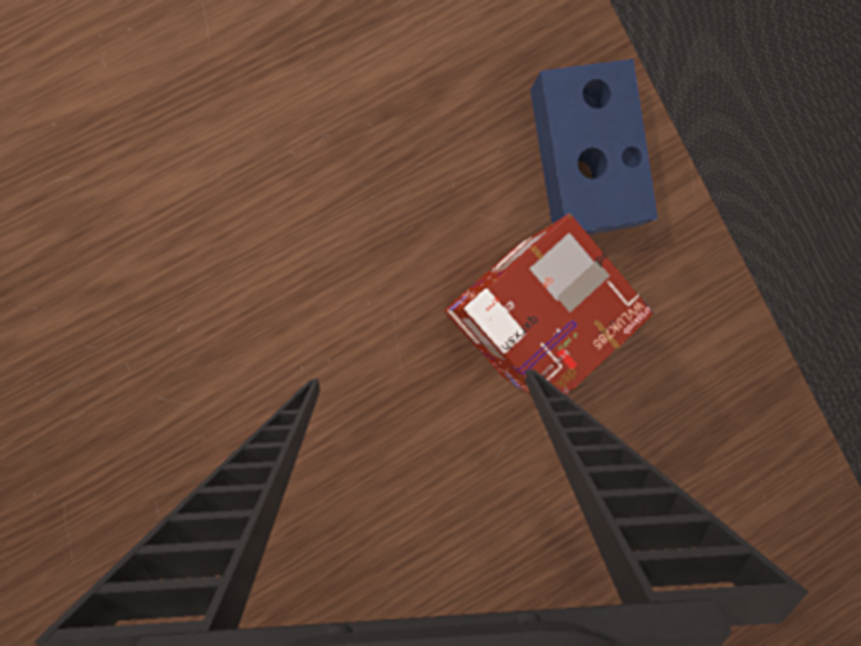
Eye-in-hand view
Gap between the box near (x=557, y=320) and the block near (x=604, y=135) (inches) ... 1.1 in
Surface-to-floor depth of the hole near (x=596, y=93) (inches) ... 0.7 in
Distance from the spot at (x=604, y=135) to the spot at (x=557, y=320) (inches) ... 6.6 in
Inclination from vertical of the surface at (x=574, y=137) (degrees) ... 90 deg
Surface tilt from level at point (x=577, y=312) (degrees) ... 0 deg
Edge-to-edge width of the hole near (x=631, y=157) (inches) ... 0.6 in
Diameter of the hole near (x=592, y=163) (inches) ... 0.9 in
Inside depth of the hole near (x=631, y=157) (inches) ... 0.3 in
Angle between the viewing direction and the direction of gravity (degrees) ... 4 deg
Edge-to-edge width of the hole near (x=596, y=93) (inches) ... 0.9 in
